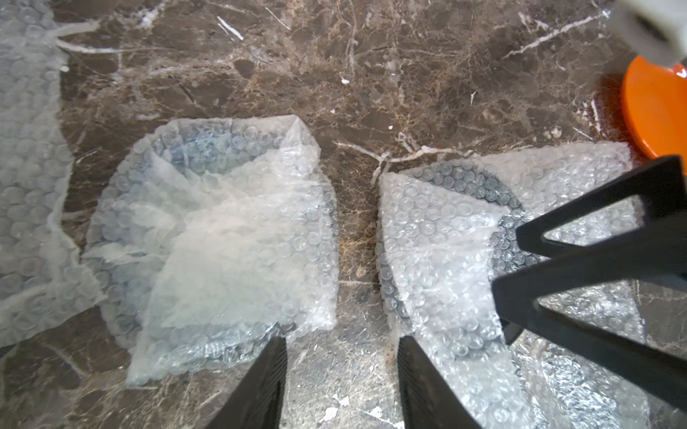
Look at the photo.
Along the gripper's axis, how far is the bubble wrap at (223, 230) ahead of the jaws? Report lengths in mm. 59 millimetres
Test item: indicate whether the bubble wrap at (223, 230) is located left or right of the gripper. left
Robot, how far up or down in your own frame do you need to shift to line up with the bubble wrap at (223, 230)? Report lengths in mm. up by 17 millimetres
